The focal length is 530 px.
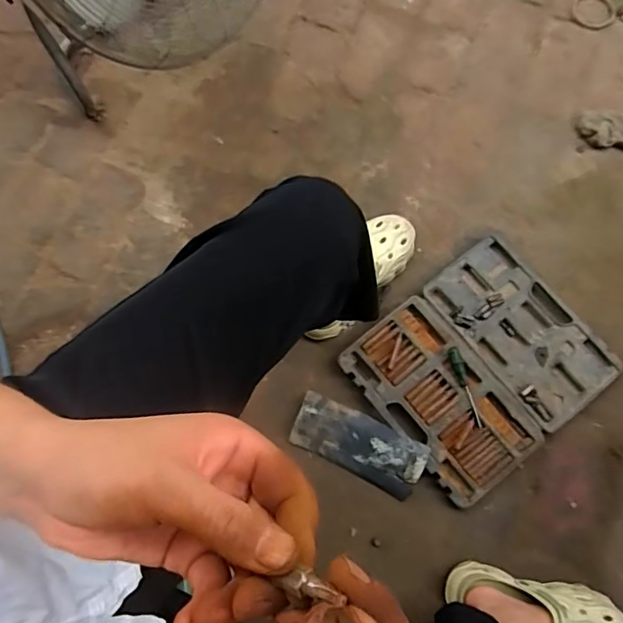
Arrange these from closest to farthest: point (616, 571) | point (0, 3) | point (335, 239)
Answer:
point (335, 239) → point (616, 571) → point (0, 3)

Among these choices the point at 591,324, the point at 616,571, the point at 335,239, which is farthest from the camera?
the point at 591,324

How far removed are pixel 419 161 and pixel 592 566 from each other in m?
0.79

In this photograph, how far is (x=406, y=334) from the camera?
3.106ft

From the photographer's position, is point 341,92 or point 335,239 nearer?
point 335,239

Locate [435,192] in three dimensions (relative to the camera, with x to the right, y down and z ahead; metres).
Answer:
(0.240, -0.228, 1.070)

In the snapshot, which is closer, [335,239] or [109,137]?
[335,239]

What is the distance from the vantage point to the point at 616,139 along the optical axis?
1.09 m

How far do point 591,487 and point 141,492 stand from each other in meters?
0.93

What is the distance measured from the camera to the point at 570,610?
78.6 cm

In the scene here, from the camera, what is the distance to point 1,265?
95.6 cm

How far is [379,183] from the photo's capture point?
42.02 inches

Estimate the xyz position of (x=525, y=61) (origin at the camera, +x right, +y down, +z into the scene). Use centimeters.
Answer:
(43.8, -50.9, 116.5)

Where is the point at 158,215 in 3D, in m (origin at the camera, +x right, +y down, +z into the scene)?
(-0.298, -0.183, 1.022)

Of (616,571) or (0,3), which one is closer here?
(616,571)

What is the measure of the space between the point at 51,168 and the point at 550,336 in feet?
3.25

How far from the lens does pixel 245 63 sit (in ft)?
3.67

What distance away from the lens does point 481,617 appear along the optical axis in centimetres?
69.9

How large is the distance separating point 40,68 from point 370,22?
69.5 cm

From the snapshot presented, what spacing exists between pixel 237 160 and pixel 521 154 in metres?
0.56

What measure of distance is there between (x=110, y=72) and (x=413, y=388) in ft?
2.91

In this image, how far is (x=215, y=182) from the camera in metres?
1.06

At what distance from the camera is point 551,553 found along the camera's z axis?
88.0 centimetres
